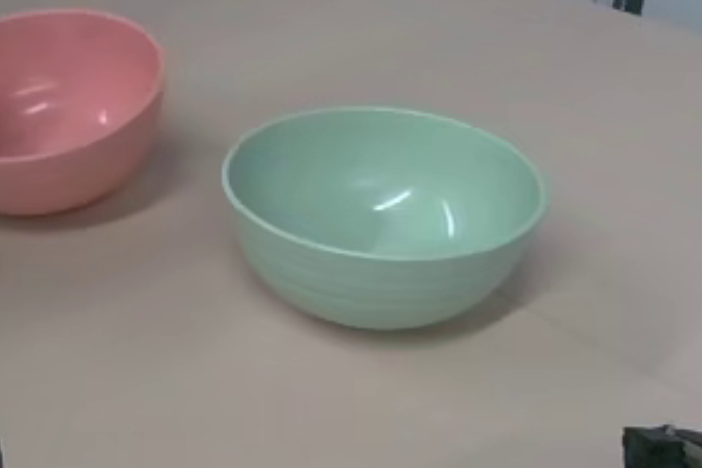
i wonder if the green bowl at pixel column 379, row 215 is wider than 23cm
no
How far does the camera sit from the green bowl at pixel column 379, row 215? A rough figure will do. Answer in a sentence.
From the lens, the green bowl at pixel column 379, row 215 is about 44cm away.
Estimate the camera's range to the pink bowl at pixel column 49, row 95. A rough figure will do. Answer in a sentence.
In this image, the depth of the pink bowl at pixel column 49, row 95 is roughly 50cm.
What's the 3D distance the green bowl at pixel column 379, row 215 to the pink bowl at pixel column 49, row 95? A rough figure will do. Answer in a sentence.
From the green bowl at pixel column 379, row 215 to the pink bowl at pixel column 49, row 95 it is 19cm.
